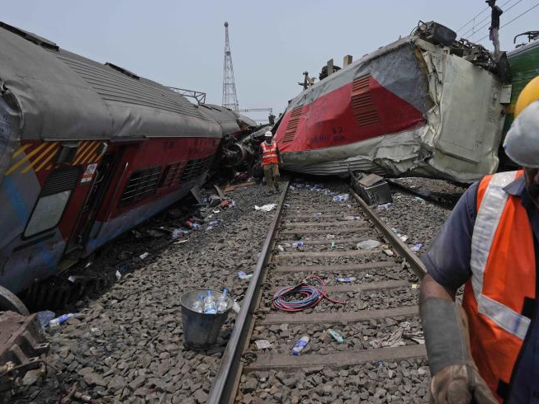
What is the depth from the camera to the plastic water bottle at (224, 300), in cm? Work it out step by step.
Opposite edges: (222, 288), (225, 312)
Actual size across the view ≈ 21.1 cm
Size in pixels = sqrt((225 - 222)^2 + (312 - 288)^2) = 24 px
Focal length ≈ 380 px
Depth = focal length * actual size / size in pixels = 380 * 21.1 / 24 = 334.1 cm
